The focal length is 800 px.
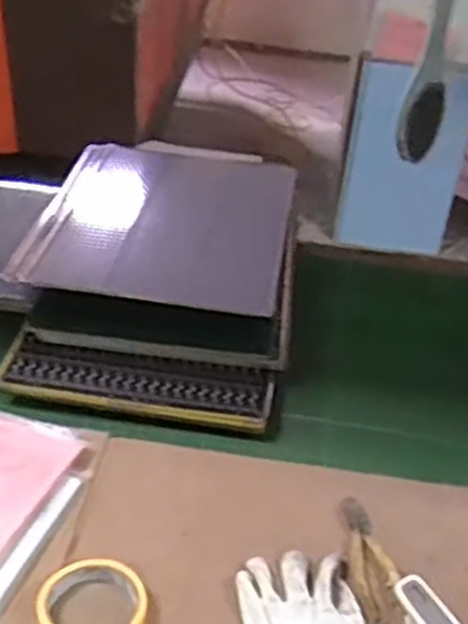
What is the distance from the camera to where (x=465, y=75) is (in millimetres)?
2630

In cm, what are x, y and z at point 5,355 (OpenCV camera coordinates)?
(-29.0, 5.7, 102.6)

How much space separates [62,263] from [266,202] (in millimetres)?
344

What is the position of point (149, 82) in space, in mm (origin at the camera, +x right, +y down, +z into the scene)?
(-243, -665, 2376)

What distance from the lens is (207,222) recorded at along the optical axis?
4.136ft

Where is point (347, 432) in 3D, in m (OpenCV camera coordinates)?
(0.144, 0.152, 1.004)

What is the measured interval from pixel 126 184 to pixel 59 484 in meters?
0.661

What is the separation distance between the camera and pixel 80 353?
103.6 cm

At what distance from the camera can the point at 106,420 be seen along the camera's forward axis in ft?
3.214

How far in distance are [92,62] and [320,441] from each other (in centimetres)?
163.4

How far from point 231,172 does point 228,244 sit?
0.268 m

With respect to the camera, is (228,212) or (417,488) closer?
(417,488)

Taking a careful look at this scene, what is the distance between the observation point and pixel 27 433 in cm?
86.7

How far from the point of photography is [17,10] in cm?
221.4

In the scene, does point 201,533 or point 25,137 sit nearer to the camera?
point 201,533

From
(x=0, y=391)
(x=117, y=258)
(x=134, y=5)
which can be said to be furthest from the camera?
(x=134, y=5)

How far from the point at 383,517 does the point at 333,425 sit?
0.690 feet

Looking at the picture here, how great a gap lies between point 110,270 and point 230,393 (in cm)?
29.9

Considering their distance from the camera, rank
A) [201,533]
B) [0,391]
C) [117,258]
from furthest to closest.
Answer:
[117,258] → [0,391] → [201,533]

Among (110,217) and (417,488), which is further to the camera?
(110,217)

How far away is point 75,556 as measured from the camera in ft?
2.541

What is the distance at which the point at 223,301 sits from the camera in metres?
1.097

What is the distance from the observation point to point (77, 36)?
2255mm
